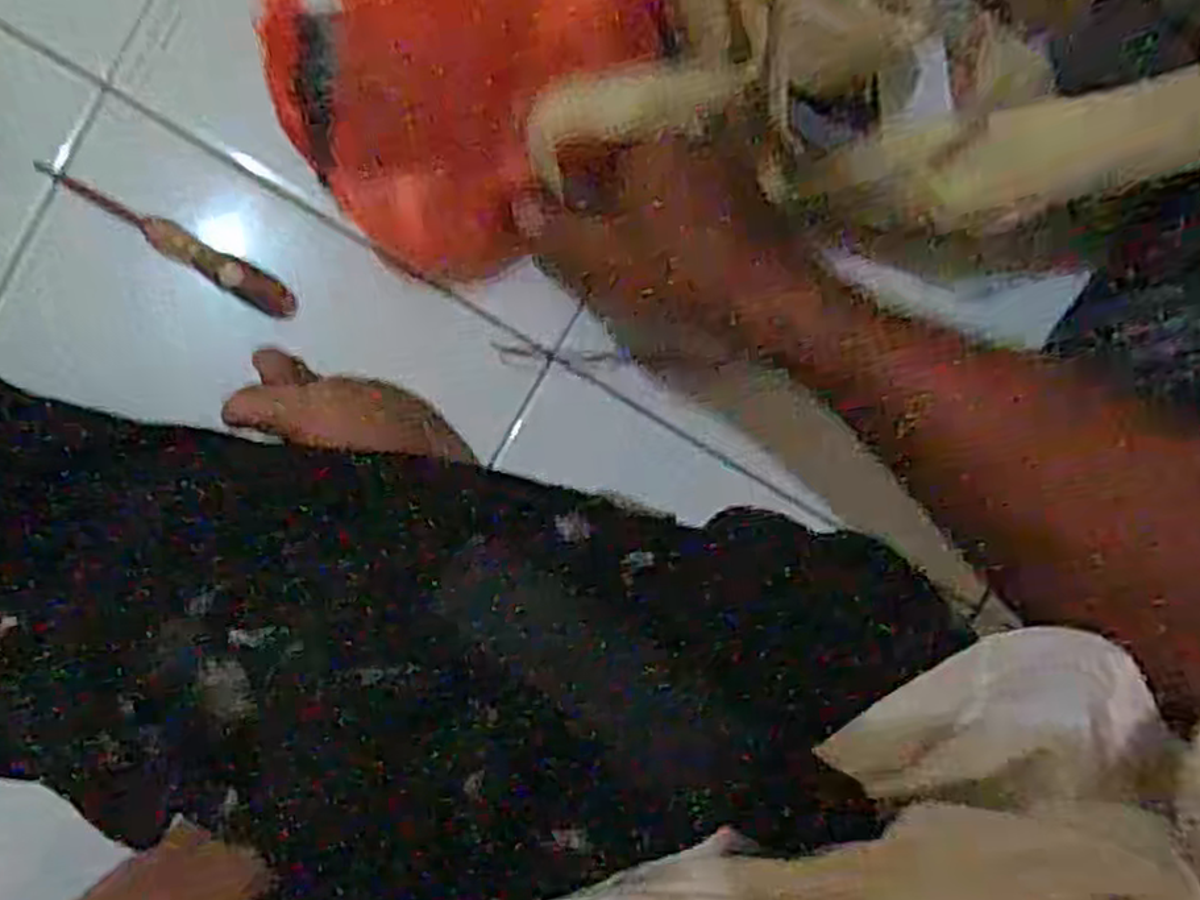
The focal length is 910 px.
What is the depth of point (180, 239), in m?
0.507
